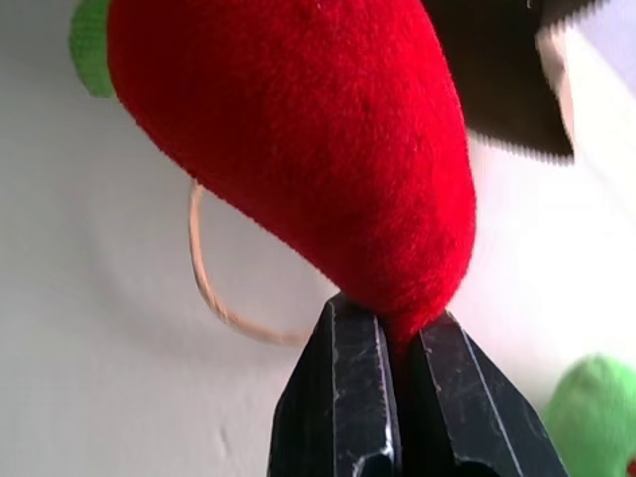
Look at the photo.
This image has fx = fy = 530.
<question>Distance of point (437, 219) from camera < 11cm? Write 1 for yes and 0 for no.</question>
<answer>1</answer>
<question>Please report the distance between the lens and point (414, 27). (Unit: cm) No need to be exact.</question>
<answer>7cm</answer>
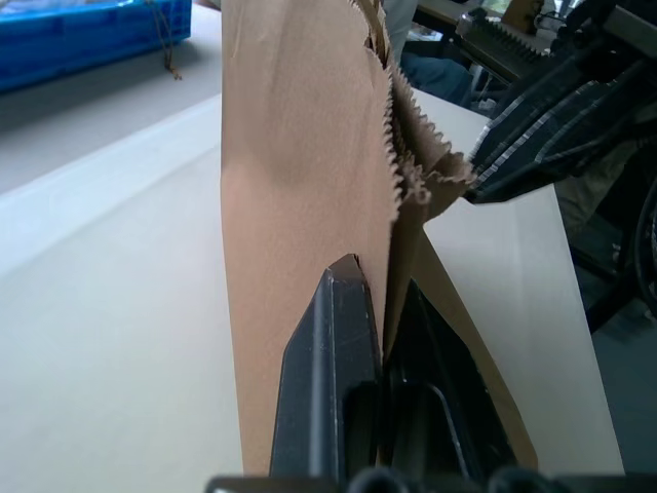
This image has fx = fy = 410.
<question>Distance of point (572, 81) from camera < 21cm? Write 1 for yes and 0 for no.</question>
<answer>1</answer>
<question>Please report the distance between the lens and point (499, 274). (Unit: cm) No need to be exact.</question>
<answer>30cm</answer>
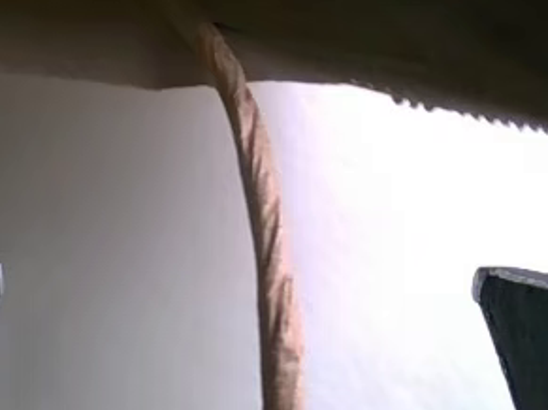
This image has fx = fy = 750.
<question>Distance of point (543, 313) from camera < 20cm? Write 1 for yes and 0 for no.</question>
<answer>1</answer>
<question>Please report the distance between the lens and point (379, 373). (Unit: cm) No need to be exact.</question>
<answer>15cm</answer>
